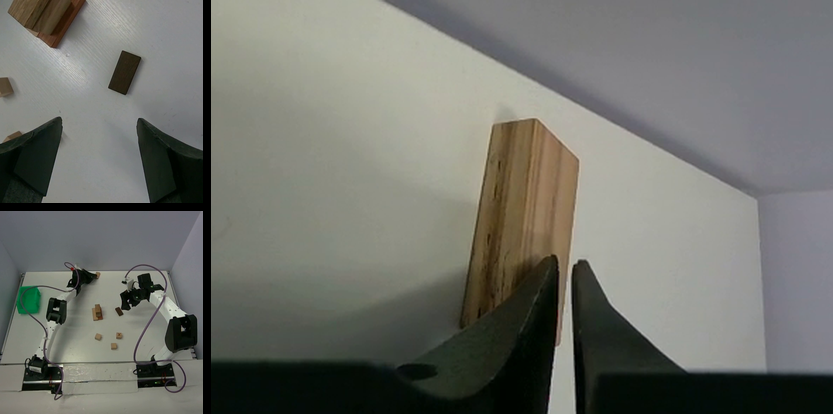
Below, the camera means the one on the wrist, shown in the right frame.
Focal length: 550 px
1. Please say distance from gripper finger tip until the tan upright block located at x=523, y=218.
Approximately 0.7 inches.
